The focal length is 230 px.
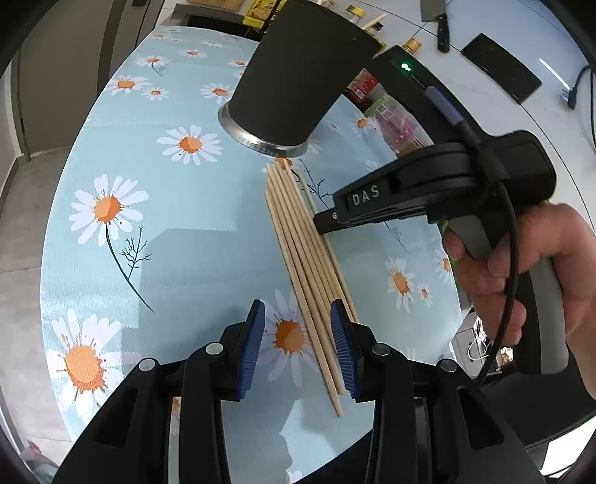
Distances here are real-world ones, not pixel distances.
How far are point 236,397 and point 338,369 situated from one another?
0.111 metres

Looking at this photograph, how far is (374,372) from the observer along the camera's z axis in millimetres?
66

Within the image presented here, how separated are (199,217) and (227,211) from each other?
0.024 m

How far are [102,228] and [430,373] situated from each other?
0.192 meters

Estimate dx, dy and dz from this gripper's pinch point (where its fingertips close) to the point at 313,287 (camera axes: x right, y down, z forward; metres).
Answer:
(0.011, -0.005, 0.047)

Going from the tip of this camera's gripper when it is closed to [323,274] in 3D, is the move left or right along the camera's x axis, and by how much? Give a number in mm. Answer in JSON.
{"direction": "right", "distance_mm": 20}

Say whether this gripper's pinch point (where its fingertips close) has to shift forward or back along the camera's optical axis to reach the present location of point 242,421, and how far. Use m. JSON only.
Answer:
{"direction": "back", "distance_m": 0.025}

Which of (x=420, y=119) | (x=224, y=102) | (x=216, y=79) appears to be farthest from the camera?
(x=216, y=79)

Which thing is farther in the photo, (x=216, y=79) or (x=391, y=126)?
(x=391, y=126)

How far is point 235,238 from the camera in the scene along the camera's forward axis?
6.48 inches

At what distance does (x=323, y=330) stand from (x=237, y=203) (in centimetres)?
12.0

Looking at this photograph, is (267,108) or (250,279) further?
(267,108)

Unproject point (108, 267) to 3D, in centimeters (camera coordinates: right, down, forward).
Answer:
(-11.7, 1.1, 10.5)

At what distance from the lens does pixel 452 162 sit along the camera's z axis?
74mm

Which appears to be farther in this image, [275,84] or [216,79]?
[216,79]

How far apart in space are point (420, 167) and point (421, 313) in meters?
0.218

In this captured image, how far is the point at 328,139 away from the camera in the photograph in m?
0.321

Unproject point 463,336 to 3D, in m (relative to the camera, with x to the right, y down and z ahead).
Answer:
(1.242, 0.659, 1.333)

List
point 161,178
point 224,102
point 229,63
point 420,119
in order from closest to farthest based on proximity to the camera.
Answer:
point 420,119
point 161,178
point 224,102
point 229,63

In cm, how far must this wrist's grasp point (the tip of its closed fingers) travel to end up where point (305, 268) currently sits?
5.6

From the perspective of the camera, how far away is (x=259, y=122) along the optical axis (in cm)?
20.5

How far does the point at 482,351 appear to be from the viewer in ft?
4.005

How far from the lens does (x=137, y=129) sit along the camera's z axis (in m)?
0.156

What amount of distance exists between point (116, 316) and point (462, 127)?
201 millimetres

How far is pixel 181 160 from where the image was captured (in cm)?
16.9

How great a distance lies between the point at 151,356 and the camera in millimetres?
99

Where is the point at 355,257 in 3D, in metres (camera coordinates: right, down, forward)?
(0.055, 0.008, 0.224)
